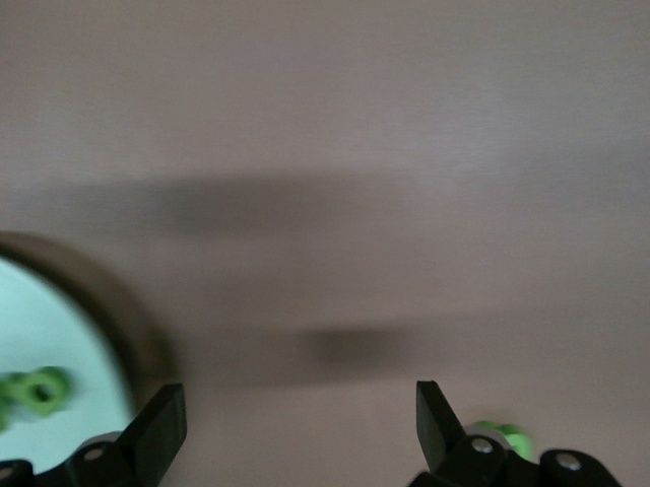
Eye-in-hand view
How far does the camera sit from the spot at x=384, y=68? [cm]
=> 18.7 centimeters
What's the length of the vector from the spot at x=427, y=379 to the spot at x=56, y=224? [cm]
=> 21.8 centimeters
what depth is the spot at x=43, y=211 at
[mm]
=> 209 millimeters
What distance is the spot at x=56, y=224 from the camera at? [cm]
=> 21.0 centimeters
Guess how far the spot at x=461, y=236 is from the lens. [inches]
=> 7.8 inches
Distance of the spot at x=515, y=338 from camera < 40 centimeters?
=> yes
